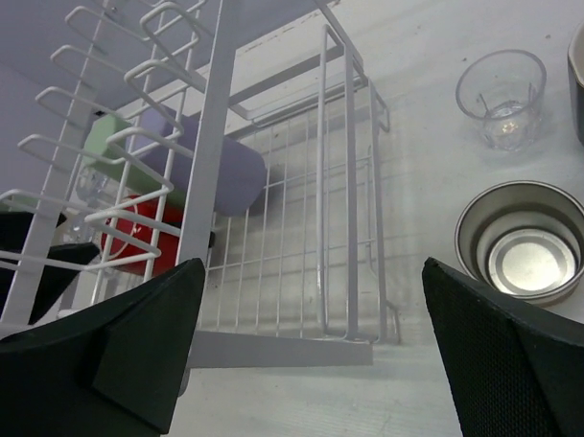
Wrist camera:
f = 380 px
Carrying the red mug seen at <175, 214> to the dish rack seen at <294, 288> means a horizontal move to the right in the frame.
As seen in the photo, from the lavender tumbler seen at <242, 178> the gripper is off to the right.
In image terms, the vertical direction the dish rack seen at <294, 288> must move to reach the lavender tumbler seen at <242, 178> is up.
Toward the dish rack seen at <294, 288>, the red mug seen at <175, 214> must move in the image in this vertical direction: down.
